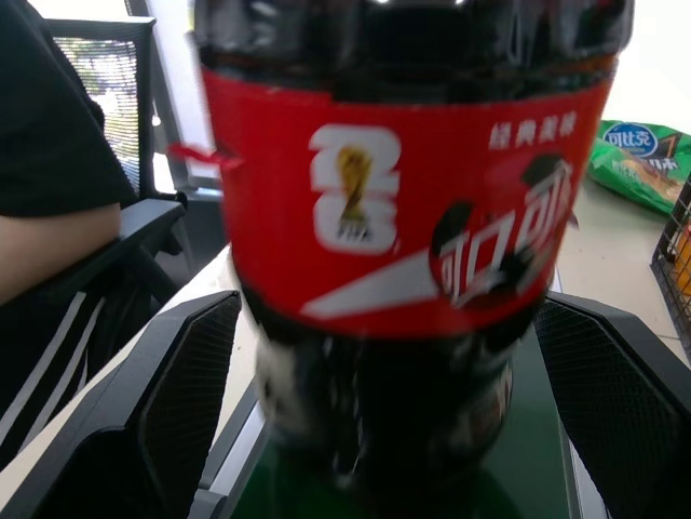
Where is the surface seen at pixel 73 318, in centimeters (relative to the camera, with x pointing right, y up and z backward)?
(-35.0, -7.4, -55.2)

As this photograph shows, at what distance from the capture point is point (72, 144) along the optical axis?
16.91 inches

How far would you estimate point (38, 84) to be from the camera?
398 mm

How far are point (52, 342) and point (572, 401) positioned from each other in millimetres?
595

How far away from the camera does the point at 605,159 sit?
370 millimetres

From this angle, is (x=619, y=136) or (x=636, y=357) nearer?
(x=636, y=357)

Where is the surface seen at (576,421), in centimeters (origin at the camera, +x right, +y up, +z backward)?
(4.4, -3.0, -8.0)

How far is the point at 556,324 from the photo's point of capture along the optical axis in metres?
0.09

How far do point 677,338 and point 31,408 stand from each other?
0.63 m

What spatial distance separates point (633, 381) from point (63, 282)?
1.712ft

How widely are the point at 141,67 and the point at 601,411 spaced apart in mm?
773

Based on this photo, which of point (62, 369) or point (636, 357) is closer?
point (636, 357)

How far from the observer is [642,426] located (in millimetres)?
62

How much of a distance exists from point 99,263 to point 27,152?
0.14 meters

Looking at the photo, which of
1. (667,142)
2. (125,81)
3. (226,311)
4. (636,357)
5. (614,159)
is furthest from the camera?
(125,81)

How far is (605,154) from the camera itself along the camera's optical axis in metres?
0.38

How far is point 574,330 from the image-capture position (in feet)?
0.27

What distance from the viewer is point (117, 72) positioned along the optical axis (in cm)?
67.7

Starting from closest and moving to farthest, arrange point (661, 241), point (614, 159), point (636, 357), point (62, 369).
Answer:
point (636, 357) < point (661, 241) < point (614, 159) < point (62, 369)

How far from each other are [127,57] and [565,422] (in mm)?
780

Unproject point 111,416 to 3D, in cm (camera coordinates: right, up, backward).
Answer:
(-3.1, -2.1, -5.7)

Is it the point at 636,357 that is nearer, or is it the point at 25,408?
the point at 636,357

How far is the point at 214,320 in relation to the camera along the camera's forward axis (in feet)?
0.27
